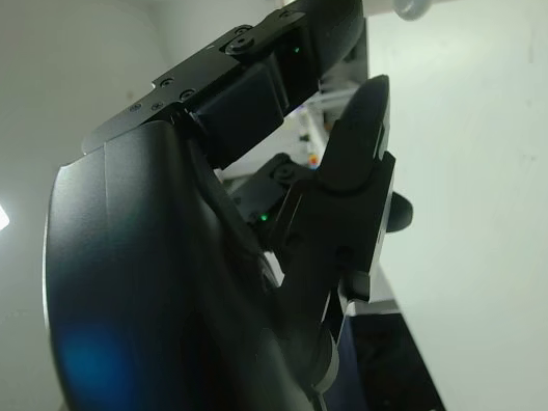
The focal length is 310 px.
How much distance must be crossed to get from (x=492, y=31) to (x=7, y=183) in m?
3.035

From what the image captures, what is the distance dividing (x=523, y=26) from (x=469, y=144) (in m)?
0.130

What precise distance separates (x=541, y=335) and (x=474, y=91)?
23.6 cm

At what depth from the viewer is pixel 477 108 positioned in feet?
0.980

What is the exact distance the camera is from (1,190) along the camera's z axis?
231.7 centimetres

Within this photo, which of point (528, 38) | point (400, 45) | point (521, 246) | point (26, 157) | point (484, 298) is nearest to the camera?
point (528, 38)

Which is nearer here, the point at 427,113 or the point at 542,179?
the point at 542,179

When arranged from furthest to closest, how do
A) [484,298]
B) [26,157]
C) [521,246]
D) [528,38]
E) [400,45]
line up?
[26,157] > [400,45] > [484,298] > [521,246] > [528,38]

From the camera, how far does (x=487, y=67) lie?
0.271 metres

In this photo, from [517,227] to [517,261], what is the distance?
0.034 m

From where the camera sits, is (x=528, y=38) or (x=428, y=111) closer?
(x=528, y=38)

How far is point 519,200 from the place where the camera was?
0.265 meters

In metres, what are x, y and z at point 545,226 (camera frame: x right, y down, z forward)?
(0.218, 0.017, 0.239)

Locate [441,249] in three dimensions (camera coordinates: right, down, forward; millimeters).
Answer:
(249, 66, 452)

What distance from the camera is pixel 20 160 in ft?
7.980

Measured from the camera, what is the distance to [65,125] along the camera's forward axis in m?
2.779

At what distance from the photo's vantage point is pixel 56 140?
106.65 inches

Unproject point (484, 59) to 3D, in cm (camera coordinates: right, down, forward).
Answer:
(19.2, -13.3, 27.4)

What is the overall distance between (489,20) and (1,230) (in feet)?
10.003

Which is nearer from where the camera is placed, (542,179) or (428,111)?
(542,179)

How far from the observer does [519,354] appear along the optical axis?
1.008ft

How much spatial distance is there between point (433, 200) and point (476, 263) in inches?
4.67

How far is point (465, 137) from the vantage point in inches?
13.05
